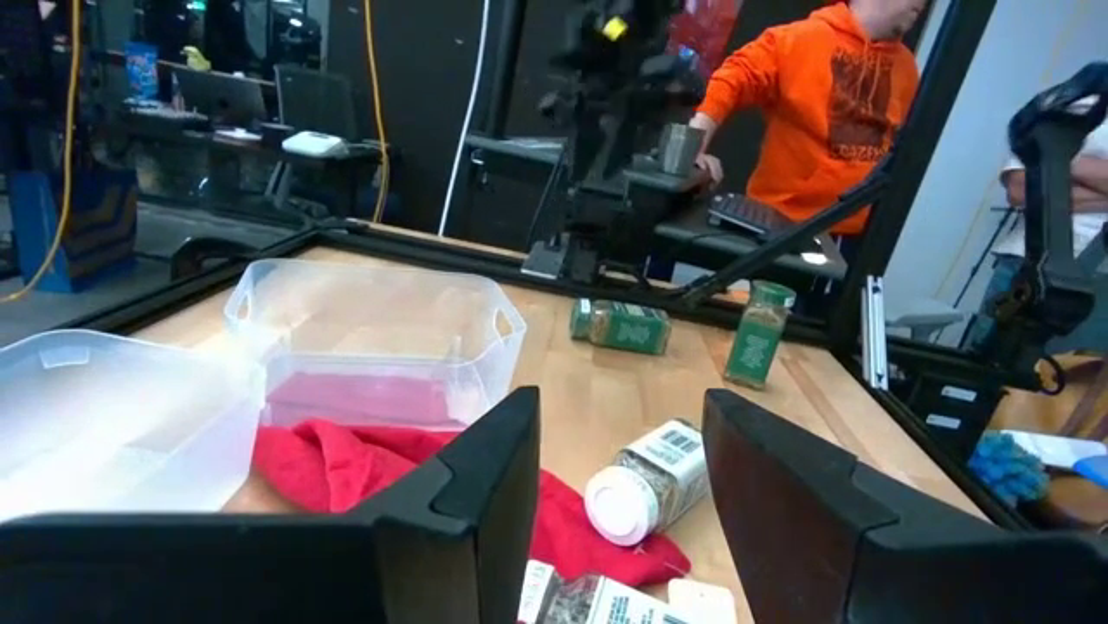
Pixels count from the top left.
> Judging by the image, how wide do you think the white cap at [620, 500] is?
1.8 inches
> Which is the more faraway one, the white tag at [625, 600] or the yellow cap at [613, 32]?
The yellow cap
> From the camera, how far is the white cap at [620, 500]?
13.1 inches
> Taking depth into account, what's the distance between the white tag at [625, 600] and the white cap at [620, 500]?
3.6 inches
